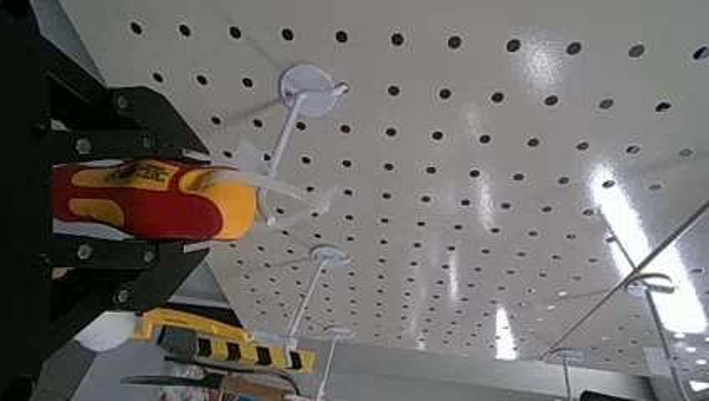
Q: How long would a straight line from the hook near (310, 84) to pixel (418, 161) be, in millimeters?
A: approx. 86 mm
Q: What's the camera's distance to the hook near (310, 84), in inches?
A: approx. 8.2 in
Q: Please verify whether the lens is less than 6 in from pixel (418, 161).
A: no
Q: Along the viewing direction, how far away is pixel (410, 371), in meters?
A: approx. 1.756 m
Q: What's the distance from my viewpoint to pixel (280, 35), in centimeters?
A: approx. 19.1 cm
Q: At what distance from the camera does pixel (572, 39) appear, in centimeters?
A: approx. 17.3 cm
